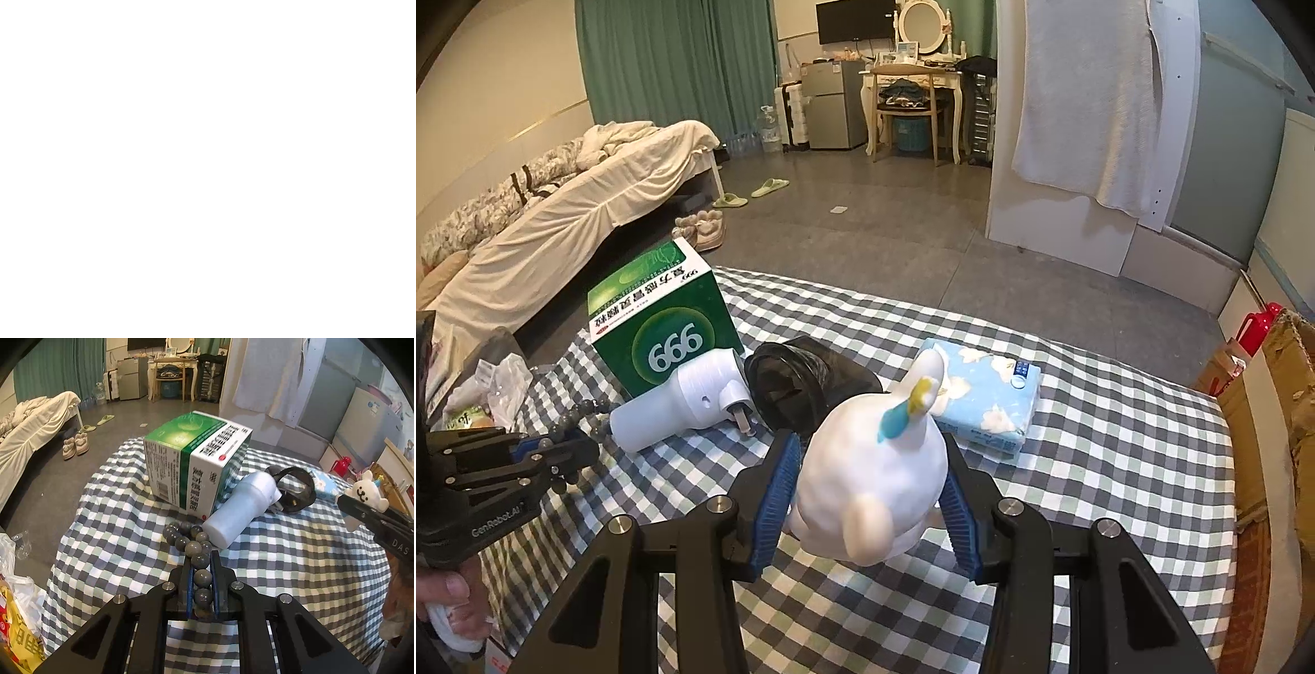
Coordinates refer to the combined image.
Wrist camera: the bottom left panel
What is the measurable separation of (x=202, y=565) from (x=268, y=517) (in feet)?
0.38

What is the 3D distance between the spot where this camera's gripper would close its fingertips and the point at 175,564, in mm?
25

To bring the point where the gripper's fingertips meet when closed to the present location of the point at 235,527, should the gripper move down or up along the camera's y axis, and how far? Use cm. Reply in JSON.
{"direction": "up", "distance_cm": 2.3}

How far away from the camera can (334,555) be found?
0.15 metres

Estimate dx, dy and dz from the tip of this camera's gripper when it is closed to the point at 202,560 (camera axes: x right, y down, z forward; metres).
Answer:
(0.001, -0.006, -0.034)

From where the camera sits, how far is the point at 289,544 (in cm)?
15.8

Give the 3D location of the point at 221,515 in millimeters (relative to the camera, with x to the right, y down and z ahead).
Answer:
(19, 0, 140)

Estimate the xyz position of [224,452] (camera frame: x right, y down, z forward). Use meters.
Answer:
(0.018, -0.048, 0.115)

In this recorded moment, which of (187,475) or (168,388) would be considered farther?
(168,388)

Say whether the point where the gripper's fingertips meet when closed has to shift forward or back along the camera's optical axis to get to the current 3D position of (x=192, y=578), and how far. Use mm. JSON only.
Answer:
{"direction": "back", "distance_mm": 42}

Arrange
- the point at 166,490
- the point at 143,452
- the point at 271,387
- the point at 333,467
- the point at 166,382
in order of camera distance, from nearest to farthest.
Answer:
the point at 166,490, the point at 143,452, the point at 271,387, the point at 333,467, the point at 166,382

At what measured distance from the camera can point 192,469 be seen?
11.9cm

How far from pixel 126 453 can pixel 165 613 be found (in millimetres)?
217

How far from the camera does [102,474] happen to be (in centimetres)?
17.2

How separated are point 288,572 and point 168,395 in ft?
9.05

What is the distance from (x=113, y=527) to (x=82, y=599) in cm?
7.8

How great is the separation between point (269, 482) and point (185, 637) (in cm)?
16.8

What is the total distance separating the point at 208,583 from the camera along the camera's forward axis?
8.8 centimetres

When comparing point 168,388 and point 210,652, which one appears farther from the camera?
point 168,388

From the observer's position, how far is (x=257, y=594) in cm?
6.9

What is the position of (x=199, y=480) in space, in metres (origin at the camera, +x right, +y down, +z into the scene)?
(-0.001, -0.028, 0.124)

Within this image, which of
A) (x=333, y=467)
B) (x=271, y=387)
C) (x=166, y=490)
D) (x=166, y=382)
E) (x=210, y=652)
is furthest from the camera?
(x=166, y=382)

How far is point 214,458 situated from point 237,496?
5.6cm

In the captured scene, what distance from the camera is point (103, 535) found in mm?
134

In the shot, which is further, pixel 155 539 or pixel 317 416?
pixel 317 416

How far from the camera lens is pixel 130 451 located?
20.8cm

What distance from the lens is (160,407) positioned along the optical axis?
1.69 meters
